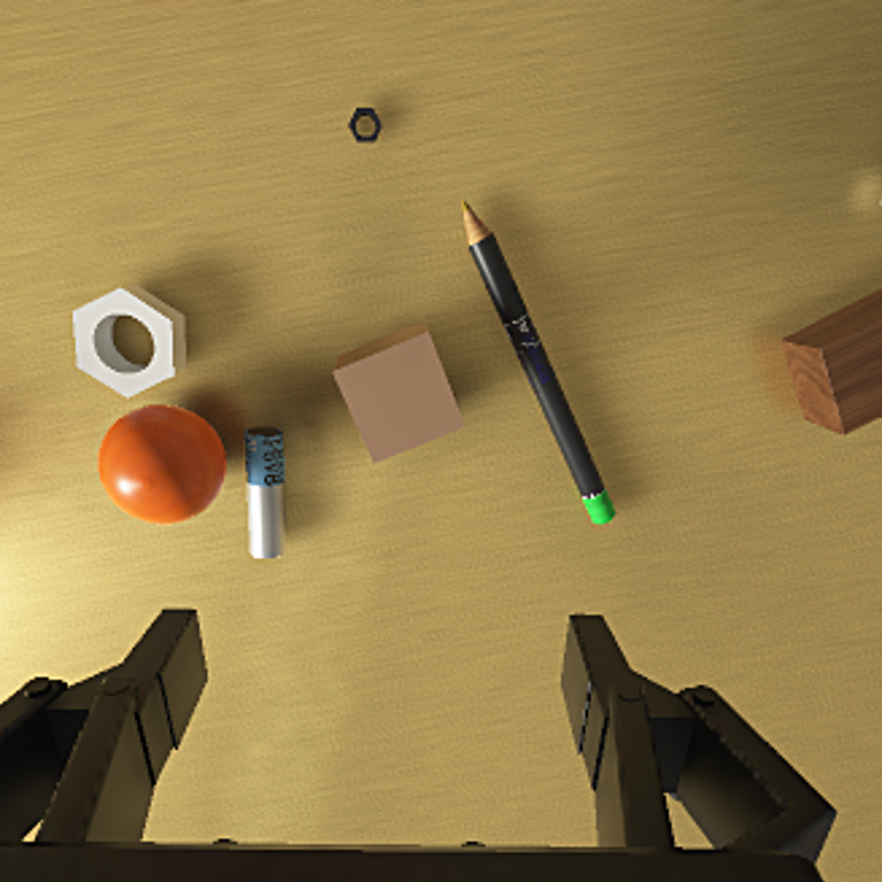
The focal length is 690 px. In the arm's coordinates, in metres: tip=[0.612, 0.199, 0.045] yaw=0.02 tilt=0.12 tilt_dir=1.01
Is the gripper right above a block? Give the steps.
Block: pixel (397, 392)
Going straight down, the gripper lands at: (383, 485)
Gap right in the picture ~ 0.005 m
Gap up in the picture ~ 0.045 m
Picture right, in the arm's axes = (cos(yaw), sin(yaw)) = (cos(0.02), sin(0.02)) = (1.000, 0.020)
Picture up, in the arm's axes = (-sin(yaw), cos(yaw)) = (-0.020, 1.000)
Move = gap right * picture right + gap up * picture up = 0.005 * (1.000, 0.020) + 0.045 * (-0.020, 1.000) = (0.004, 0.045) m
Target = tip + move = (0.612, 0.199) + (0.004, 0.045) = (0.616, 0.244) m
Distance to move = sqrt(0.004**2 + 0.045**2) = 0.045 m
Lined up (within 0.02 m)? 0.045 >= 0.02, so no
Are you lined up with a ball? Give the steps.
Ball: pixel (163, 465)
Going straight down, the gripper lands at: (383, 485)
Gap right in the picture ~ -0.073 m
Gap up in the picture ~ 0.021 m
Picture right, in the arm's axes = (cos(yaw), sin(yaw)) = (cos(0.02), sin(0.02)) = (1.000, 0.020)
Picture up, in the arm's axes = (-sin(yaw), cos(yaw)) = (-0.020, 1.000)
Move = gap right * picture right + gap up * picture up = -0.073 * (1.000, 0.020) + 0.021 * (-0.020, 1.000) = (-0.073, 0.020) m
Target = tip + move = (0.612, 0.199) + (-0.073, 0.020) = (0.539, 0.219) m
Distance to move = sqrt((-0.073)**2 + 0.020**2) = 0.076 m
Lined up (within 0.02 m)? 0.076 >= 0.02, so no
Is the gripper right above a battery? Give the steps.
Battery: pixel (265, 492)
Going straight down, the gripper lands at: (383, 485)
Gap right in the picture ~ -0.045 m
Gap up in the picture ~ 0.003 m
Picture right, in the arm's axes = (cos(yaw), sin(yaw)) = (cos(0.02), sin(0.02)) = (1.000, 0.020)
Picture up, in the arm's axes = (-sin(yaw), cos(yaw)) = (-0.020, 1.000)
Move = gap right * picture right + gap up * picture up = -0.045 * (1.000, 0.020) + 0.003 * (-0.020, 1.000) = (-0.045, 0.002) m
Target = tip + move = (0.612, 0.199) + (-0.045, 0.002) = (0.567, 0.201) m
Distance to move = sqrt((-0.045)**2 + 0.002**2) = 0.045 m
Lined up (within 0.02 m)? 0.045 >= 0.02, so no
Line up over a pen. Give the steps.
Pen: pixel (538, 365)
Going straight down, the gripper lands at: (383, 485)
Gap right in the picture ~ 0.058 m
Gap up in the picture ~ 0.051 m
Picture right, in the arm's axes = (cos(yaw), sin(yaw)) = (cos(0.02), sin(0.02)) = (1.000, 0.020)
Picture up, in the arm's axes = (-sin(yaw), cos(yaw)) = (-0.020, 1.000)
Move = gap right * picture right + gap up * picture up = 0.058 * (1.000, 0.020) + 0.051 * (-0.020, 1.000) = (0.057, 0.052) m
Target = tip + move = (0.612, 0.199) + (0.057, 0.052) = (0.669, 0.251) m
Distance to move = sqrt(0.057**2 + 0.052**2) = 0.077 m
Lined up before the move (within 0.02 m)? 0.077 >= 0.02, so no
